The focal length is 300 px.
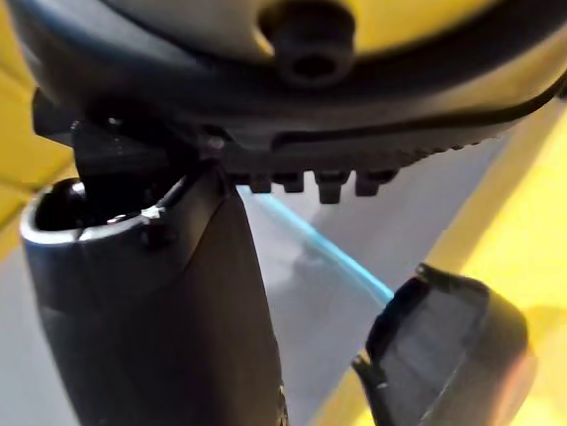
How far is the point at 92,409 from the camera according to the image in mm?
61

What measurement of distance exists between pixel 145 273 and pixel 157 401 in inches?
1.12

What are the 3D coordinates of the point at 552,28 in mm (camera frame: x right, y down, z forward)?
(45, -31, 49)

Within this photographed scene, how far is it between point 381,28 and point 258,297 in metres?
0.07

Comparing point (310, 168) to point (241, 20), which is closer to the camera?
point (241, 20)

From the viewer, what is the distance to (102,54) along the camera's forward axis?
2.13 inches

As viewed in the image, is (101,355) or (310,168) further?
(310,168)

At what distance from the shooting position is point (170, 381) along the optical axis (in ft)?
0.20

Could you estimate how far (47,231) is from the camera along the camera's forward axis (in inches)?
2.26

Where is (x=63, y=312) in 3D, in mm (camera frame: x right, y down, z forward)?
(-41, 18, 55)

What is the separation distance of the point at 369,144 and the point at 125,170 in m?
0.06

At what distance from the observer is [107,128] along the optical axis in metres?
0.06

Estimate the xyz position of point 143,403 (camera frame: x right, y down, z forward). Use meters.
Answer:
(-0.028, 0.039, 0.060)

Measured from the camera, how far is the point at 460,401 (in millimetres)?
164

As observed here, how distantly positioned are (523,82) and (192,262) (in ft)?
0.24

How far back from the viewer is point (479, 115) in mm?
61

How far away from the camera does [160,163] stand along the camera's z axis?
0.07m

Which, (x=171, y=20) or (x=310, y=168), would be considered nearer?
(x=171, y=20)

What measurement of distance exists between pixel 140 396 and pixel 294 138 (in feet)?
0.21

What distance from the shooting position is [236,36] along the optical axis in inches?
2.04

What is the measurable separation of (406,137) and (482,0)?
0.03 metres
